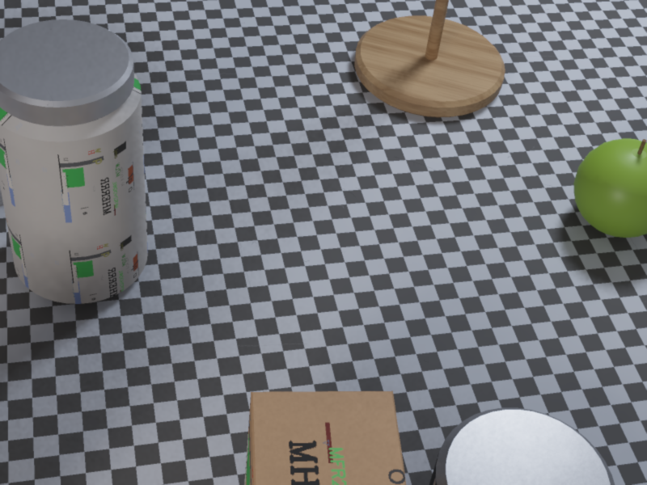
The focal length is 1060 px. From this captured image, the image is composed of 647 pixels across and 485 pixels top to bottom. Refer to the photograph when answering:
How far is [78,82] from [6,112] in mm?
38

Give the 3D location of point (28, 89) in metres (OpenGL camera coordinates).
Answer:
(-0.135, 0.070, -0.485)

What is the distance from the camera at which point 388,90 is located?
0.72 metres

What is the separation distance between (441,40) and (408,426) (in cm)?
32.7

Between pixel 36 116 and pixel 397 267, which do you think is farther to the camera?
pixel 397 267

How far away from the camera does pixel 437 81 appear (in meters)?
0.73

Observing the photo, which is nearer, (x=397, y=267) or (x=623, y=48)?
(x=397, y=267)

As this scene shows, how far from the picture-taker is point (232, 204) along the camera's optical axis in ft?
2.12

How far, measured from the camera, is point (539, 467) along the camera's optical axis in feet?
1.62

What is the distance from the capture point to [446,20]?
0.78 m

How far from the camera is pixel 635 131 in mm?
734

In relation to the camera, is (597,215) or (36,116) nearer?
(36,116)

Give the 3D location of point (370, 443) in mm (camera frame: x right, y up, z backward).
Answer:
(19, -84, -442)

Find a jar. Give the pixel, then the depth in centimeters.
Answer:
(72, 160), 50.2 centimeters

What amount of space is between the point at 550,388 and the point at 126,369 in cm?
22.6

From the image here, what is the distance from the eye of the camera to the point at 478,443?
50.1 centimetres

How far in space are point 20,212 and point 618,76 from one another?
45.4cm

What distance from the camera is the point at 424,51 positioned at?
2.470 ft
